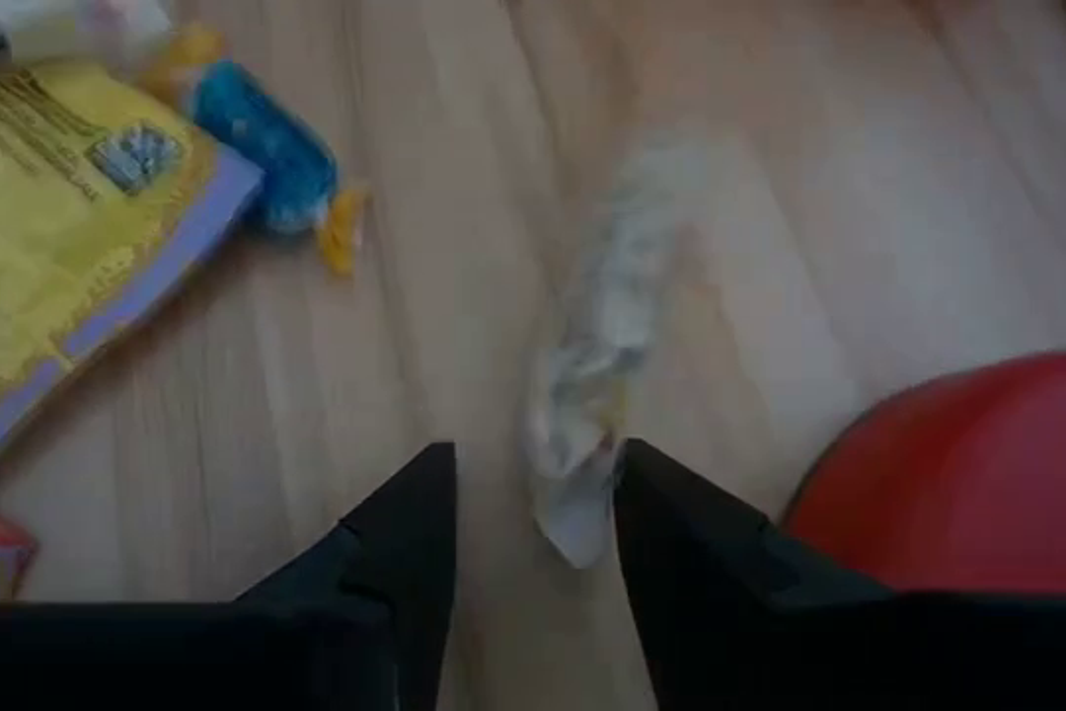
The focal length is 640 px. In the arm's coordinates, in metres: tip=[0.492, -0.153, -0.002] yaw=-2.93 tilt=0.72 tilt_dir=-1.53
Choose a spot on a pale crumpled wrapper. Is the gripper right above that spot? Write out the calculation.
Pale crumpled wrapper: at (599, 356)
Spot straight below the gripper: (516, 471)
Offset right in the picture: about 0.016 m
Offset up in the picture: about 0.021 m
Picture right, in the arm's axes = (cos(yaw), sin(yaw)) = (cos(-2.93), sin(-2.93)) = (-0.978, -0.210)
Picture up, in the arm's axes = (-sin(yaw), cos(yaw)) = (0.210, -0.978)
Move = offset right * picture right + offset up * picture up = 0.016 * (-0.978, -0.210) + 0.021 * (0.210, -0.978) = (-0.011, -0.024) m
New position = tip + move = (0.492, -0.153) + (-0.011, -0.024) = (0.481, -0.177) m
Distance to move = sqrt((-0.011)^2 + (-0.024)^2) = 0.026 m
Lined up (within 0.02 m)? 0.026 >= 0.02, so no
